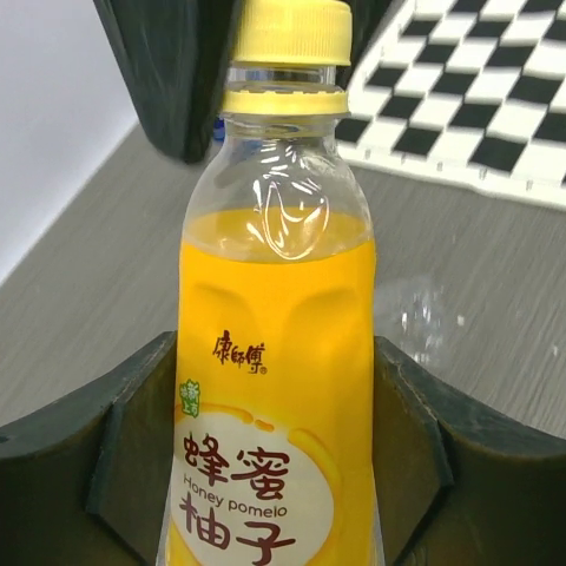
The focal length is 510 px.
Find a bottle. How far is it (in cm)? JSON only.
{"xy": [270, 492], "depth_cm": 12.1}
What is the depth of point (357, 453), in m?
0.127
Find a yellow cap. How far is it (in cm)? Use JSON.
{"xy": [295, 32], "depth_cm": 9.4}
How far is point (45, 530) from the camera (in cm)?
6.3
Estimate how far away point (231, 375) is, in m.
0.113
